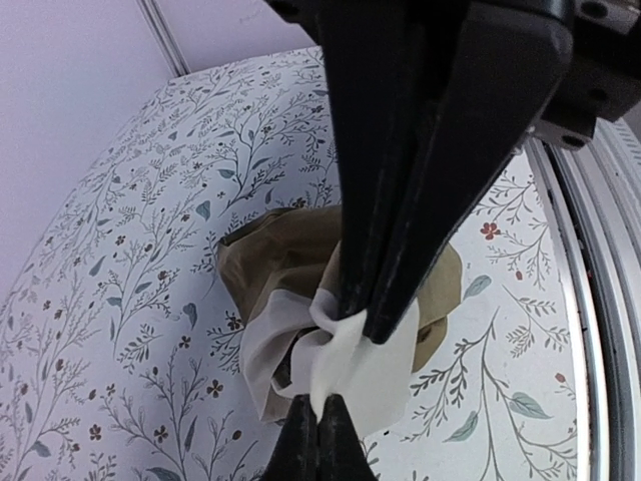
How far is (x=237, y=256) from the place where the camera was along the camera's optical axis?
29.1cm

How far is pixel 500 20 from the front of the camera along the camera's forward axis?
0.146ft

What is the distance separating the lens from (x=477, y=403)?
190 millimetres

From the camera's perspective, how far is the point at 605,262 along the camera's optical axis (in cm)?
21.8

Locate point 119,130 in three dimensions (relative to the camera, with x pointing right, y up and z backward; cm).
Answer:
(-41.8, 22.1, -61.5)

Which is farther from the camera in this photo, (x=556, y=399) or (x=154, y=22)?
(x=154, y=22)

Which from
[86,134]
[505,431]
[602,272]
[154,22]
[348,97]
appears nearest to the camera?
[348,97]

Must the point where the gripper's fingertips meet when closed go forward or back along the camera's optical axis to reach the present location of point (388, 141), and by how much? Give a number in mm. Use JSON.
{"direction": "back", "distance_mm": 31}

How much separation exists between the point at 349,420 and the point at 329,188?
286 mm

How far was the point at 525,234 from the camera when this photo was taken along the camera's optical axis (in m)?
0.256

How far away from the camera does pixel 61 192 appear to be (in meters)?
0.493

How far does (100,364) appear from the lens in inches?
10.79

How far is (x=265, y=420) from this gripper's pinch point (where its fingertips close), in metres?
0.139

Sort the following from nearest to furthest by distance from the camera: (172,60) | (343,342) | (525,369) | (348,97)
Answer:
(348,97)
(343,342)
(525,369)
(172,60)

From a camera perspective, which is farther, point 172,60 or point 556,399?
point 172,60

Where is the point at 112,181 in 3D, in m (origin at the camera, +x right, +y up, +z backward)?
(-0.333, 0.087, -0.482)

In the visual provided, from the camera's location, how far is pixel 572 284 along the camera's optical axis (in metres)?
0.226

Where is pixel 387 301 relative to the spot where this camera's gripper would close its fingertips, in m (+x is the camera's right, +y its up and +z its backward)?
(0.016, 0.037, 0.016)

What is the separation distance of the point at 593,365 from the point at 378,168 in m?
0.259

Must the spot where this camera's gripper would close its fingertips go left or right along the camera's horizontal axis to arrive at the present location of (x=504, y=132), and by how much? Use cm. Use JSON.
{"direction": "right", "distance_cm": 3.2}

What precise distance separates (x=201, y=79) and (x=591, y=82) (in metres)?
0.740

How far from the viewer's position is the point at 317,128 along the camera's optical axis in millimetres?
419

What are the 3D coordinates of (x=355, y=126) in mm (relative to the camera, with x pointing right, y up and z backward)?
(7, 22, -65)

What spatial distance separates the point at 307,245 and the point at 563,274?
0.217 meters

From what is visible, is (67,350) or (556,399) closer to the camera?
(556,399)

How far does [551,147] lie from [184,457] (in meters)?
0.466

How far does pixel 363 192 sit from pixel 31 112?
2.083ft
